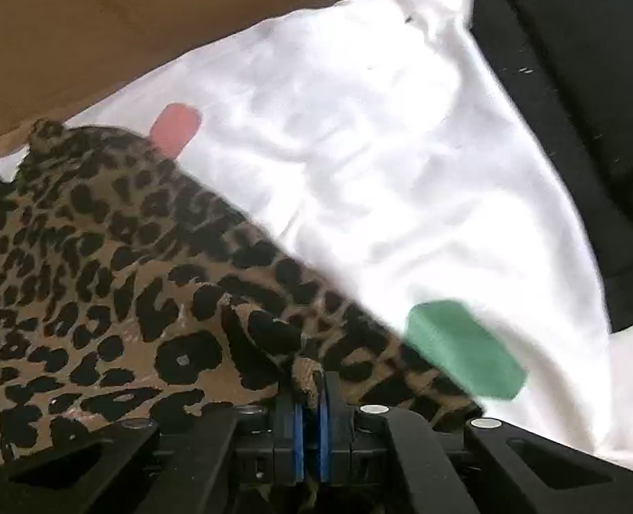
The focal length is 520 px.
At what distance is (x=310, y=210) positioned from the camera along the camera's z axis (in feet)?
0.835

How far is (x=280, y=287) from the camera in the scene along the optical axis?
8.85 inches

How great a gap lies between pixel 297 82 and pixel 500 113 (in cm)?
13.2

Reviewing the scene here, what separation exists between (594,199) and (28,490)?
0.207 m

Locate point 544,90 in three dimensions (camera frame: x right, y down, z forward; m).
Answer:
(0.108, -0.079, 0.221)

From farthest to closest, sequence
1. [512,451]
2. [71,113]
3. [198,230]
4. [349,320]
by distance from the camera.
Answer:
[71,113] → [198,230] → [349,320] → [512,451]

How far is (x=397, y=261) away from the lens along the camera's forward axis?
0.218m

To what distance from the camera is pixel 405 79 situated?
0.275 meters

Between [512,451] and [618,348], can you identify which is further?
[618,348]

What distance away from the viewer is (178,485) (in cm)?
6.9

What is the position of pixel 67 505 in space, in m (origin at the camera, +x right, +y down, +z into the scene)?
(-0.034, 0.034, 0.060)

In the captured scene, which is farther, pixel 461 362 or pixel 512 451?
pixel 461 362

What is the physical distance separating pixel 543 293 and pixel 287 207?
0.437ft

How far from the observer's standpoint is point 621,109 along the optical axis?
0.613ft

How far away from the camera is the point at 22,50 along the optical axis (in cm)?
40.9

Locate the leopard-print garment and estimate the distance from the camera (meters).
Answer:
(74, 292), 0.253 meters

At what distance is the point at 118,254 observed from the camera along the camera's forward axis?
254 mm

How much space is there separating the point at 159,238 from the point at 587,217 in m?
0.206
